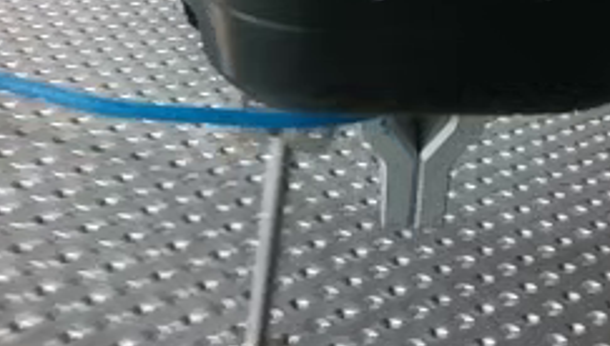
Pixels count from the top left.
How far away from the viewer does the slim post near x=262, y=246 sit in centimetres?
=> 26.4 centimetres.
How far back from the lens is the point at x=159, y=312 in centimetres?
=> Looks like 31.1 centimetres.
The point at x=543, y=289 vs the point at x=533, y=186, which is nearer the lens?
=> The point at x=543, y=289 is closer.
